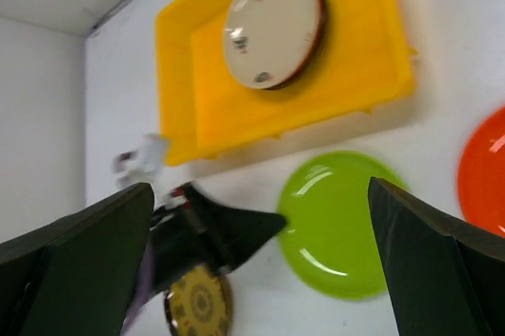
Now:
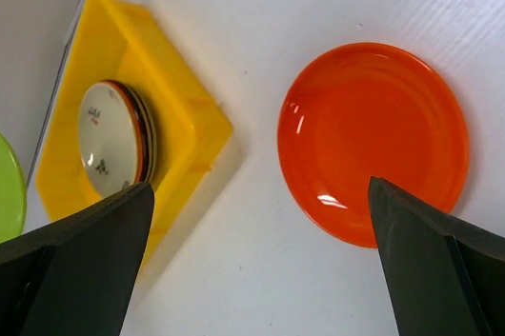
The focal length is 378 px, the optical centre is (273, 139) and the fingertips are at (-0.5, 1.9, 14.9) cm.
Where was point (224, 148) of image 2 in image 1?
[394, 100]
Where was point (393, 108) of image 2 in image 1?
out of view
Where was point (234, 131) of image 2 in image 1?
[417, 93]
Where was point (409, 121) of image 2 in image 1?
out of view
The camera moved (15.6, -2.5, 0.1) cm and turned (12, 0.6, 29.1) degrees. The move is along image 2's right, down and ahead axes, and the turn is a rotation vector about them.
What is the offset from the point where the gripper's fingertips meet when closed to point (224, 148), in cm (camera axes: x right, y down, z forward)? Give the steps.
Match in image 1: (394, 100)
Lens distortion: small
Corrected for the turn = (394, 100) rotated by (-12, -0.6, -29.1) degrees = (374, 124)
Shift in x = 374 - 224 = 150 px
Pixels from centre = 374 - 273 = 101 px
Depth = (focal length * move right - pixels from centre * move ahead) / shift = (378 * 15.6 - 101 * 0.1) / 150 = (5896.8 - 10.1) / 150 = 5886.7 / 150 = 39.2 cm
Right of the camera = (x - centre x) * depth / focal length = (224 - 273) * 39.2 / 378 = -5.1 cm
Down from the camera = (y - centre y) * depth / focal length = (148 - 139) * 39.2 / 378 = 0.9 cm
Offset = (right, down, depth) - fingertips = (-5.1, 0.9, 39.2) - (-0.5, 1.9, 14.9) = (-4.6, -1.0, 24.3) cm
Would closing now pinch that exact spot? no
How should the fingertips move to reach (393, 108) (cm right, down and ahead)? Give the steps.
Match in image 1: out of view, so can't triangulate
Estimated depth ~ 26.5 cm
Right of the camera = (x - centre x) * depth / focal length = (393 - 273) * 26.5 / 378 = 8.4 cm
Down from the camera = (y - centre y) * depth / focal length = (108 - 139) * 26.5 / 378 = -2.2 cm
Offset = (right, down, depth) - fingertips = (8.4, -2.2, 26.5) - (-0.5, 1.9, 14.9) = (8.9, -4.1, 11.6) cm
Would closing now pinch that exact spot? no
